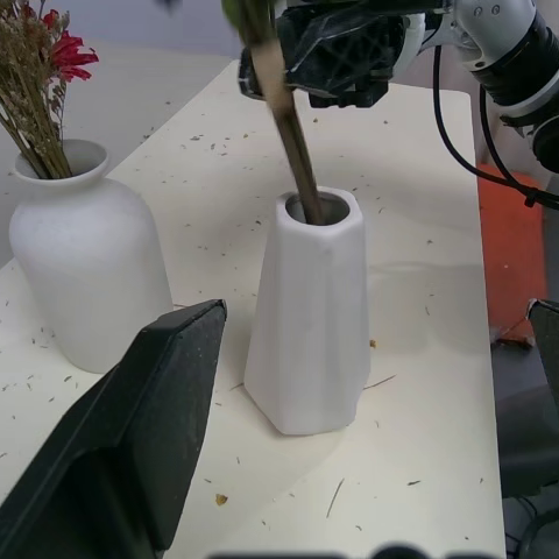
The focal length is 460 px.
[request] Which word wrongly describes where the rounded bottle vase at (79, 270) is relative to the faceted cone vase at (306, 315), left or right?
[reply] Right
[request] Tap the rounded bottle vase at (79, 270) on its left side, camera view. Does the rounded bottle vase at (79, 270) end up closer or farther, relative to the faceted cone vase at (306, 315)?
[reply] Closer
